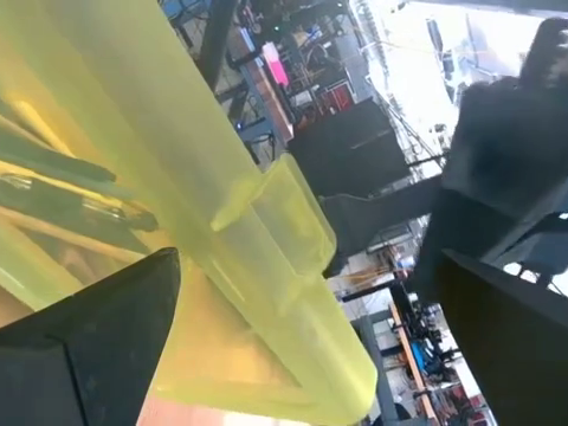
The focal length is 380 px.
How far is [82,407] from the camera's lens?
6.4 centimetres

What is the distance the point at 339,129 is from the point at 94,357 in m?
4.707

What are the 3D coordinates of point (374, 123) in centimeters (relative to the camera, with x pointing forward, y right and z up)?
(452.8, 106.3, 105.5)

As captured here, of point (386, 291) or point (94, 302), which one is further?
point (386, 291)

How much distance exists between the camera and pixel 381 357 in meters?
3.575

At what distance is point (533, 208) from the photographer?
12.9 centimetres

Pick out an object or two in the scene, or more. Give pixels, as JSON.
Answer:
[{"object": "lid", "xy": [246, 225]}]

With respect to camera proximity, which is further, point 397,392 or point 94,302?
point 397,392

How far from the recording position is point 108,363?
0.072 metres

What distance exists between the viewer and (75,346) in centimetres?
6.1

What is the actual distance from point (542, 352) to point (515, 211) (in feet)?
0.233

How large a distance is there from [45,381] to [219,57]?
0.330 meters

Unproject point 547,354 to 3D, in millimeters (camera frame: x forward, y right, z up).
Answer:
(71, 48, -26)

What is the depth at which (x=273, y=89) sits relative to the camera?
69.96 inches

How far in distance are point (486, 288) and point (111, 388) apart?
8.2cm

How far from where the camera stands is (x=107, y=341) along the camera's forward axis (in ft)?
0.232

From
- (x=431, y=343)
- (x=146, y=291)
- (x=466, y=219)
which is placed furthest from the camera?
(x=431, y=343)

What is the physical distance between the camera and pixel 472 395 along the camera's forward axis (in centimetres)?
315.6
